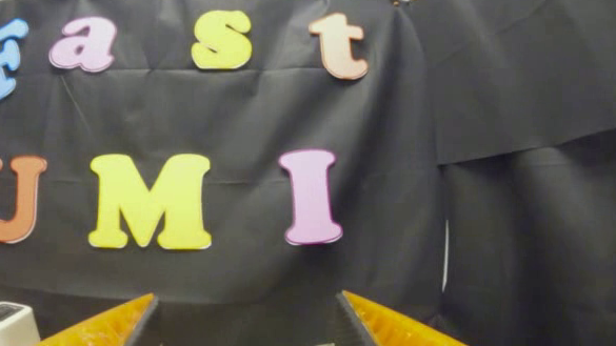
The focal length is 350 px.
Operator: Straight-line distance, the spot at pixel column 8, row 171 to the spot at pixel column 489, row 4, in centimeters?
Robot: About 160.0 centimeters apart.
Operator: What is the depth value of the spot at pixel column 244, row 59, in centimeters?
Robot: About 104.0 centimeters.
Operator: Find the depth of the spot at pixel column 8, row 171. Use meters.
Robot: 0.754 meters.
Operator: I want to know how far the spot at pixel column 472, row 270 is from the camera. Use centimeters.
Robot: I'd estimate 88.1 centimeters.
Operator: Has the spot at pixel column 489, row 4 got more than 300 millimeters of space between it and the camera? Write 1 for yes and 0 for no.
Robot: 1
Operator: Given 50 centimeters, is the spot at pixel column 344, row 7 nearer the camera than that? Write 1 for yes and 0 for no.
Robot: 0
